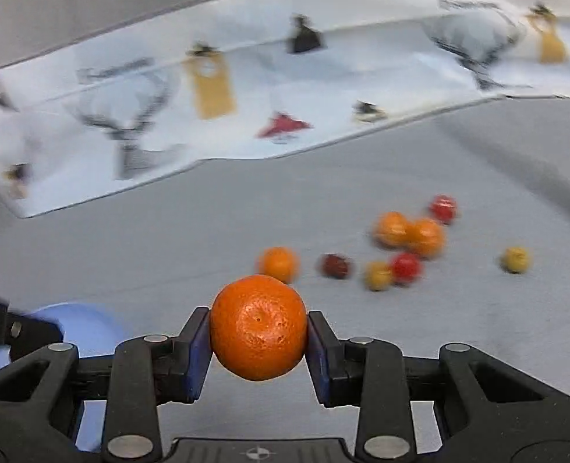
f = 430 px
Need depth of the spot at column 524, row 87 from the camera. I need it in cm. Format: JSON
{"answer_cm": 63.4}
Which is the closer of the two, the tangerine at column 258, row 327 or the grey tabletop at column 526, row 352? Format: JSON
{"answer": "tangerine"}
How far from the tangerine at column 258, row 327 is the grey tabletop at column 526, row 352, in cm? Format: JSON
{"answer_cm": 29.5}
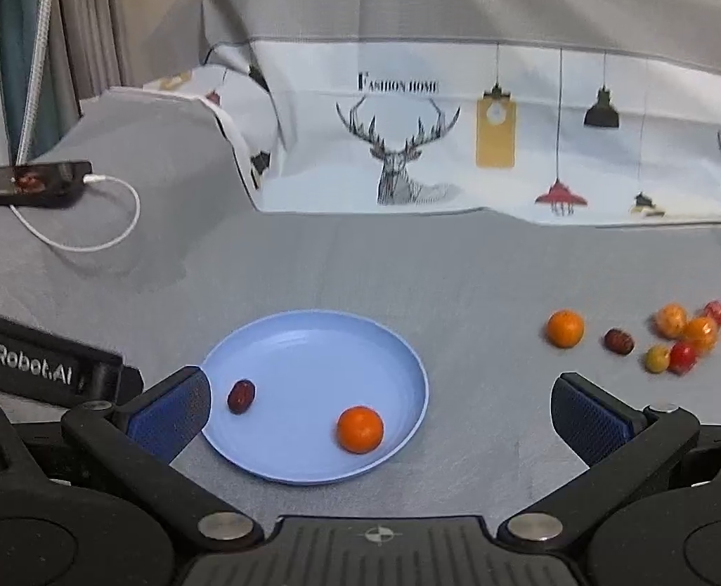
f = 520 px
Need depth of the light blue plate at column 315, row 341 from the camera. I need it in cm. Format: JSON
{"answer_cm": 49.5}
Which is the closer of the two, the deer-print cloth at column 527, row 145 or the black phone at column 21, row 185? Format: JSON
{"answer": "black phone"}
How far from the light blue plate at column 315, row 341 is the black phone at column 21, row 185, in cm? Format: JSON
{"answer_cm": 32.6}
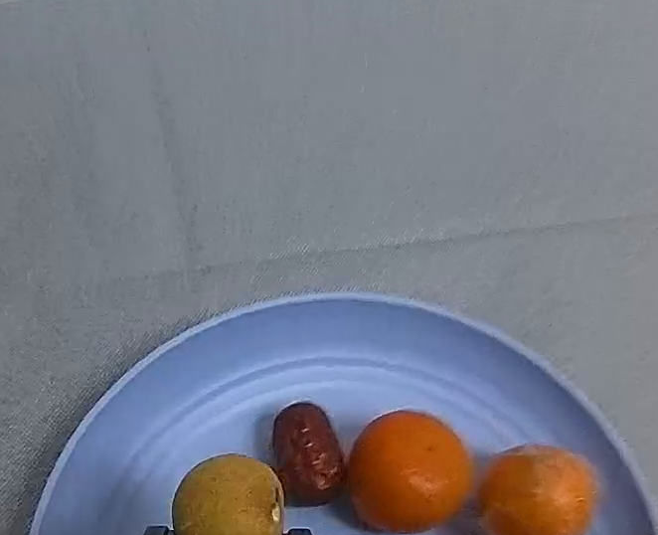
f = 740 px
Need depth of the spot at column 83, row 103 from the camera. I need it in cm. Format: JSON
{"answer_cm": 31.2}
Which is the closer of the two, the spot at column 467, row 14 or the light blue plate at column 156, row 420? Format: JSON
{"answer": "light blue plate at column 156, row 420"}
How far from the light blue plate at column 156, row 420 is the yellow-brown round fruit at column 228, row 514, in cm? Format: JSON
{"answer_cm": 8.3}
